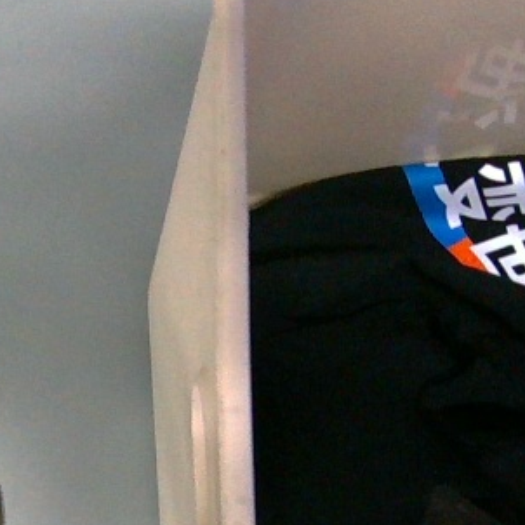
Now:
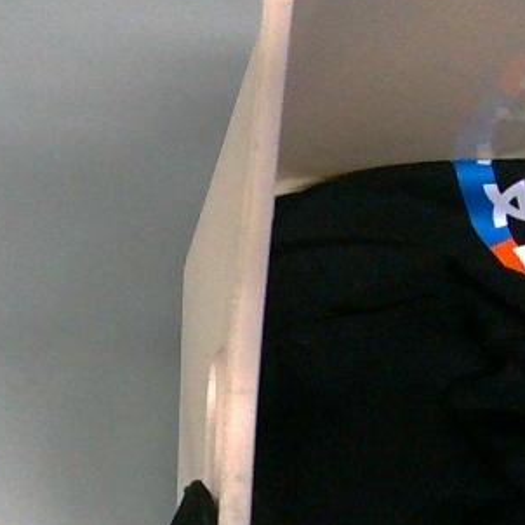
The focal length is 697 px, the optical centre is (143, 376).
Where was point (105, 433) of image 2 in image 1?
[77, 441]
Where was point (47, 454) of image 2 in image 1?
[13, 468]
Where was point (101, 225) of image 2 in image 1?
[60, 204]
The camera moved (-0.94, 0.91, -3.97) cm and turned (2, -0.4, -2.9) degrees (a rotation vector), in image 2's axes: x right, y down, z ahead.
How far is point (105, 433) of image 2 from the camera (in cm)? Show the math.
Same point in image 1: (77, 441)
Lens distortion: small
Corrected for the turn = (77, 441) rotated by (-2, 0.4, 2.9) degrees = (78, 462)
Disparity in y = 462 - 433 = 29 px
Pixels from centre = 462 - 376 = 86 px
Depth = (focal length * move down - pixels from centre * move ahead) / disparity = (697 * 0.91 - 86 * (-3.97)) / 29 = (634.27 - (-341.42)) / 29 = 975.69 / 29 = 33.6 cm
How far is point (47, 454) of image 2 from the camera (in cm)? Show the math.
Same point in image 1: (13, 468)
Lens distortion: small
Corrected for the turn = (13, 468) rotated by (-2, 0.4, 2.9) degrees = (12, 486)
Disparity in x = 12 - 47 = -35 px
Pixels from centre = 12 - 143 = -131 px
Depth = (focal length * move right - pixels from centre * move ahead) / disparity = (697 * (-0.94) - (-131) * (-3.97)) / (-35) = (-655.18 - 520.07) / (-35) = -1175.25 / (-35) = 33.6 cm
